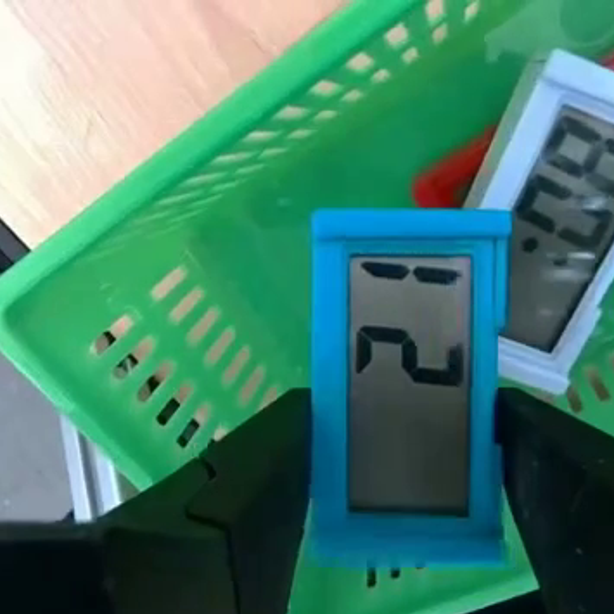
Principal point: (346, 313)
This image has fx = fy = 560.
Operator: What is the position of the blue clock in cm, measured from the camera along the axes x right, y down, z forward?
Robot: (1.1, 1.3, 9.9)
